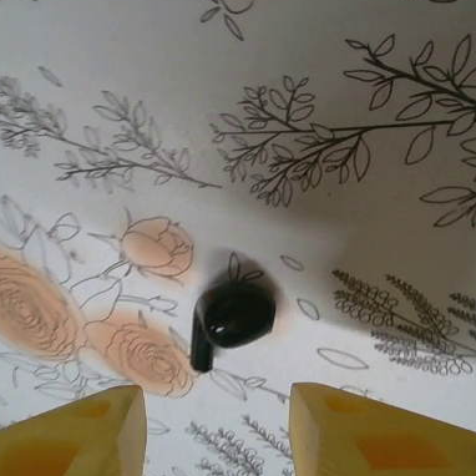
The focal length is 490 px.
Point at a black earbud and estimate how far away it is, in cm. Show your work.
Pixel: (234, 314)
Opposite edges: (206, 291), (241, 345)
Size in the image = sqrt((241 - 206)^2 + (345 - 291)^2) = 64 px
True size: about 1.4 cm
Distance = focal length * true size / size in the image = 490 * 1.4 / 64 = 10.7 cm
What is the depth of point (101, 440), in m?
0.069
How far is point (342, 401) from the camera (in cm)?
8.1
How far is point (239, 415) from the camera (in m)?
0.133
